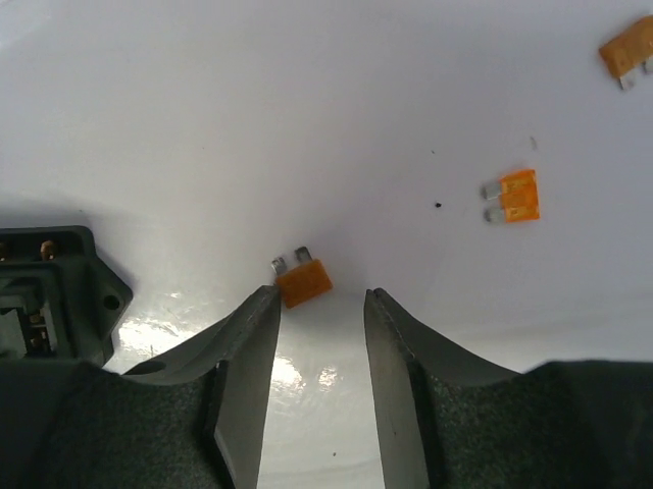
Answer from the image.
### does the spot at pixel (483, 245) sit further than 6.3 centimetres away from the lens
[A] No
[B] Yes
B

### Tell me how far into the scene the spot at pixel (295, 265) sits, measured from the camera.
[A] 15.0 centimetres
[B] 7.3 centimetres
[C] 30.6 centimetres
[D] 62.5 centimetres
A

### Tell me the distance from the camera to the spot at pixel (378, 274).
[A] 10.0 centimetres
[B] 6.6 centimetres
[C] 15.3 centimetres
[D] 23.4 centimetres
C

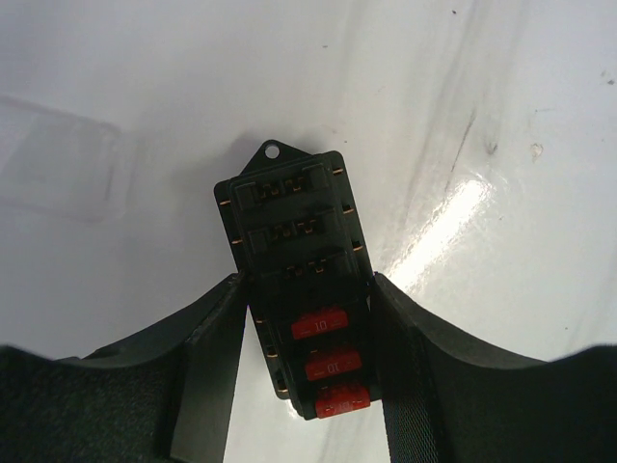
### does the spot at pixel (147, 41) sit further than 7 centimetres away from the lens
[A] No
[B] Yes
B

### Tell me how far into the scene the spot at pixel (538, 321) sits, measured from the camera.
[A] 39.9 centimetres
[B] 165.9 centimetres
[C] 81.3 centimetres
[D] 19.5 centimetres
D

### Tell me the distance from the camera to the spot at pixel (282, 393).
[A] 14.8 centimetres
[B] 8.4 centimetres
A

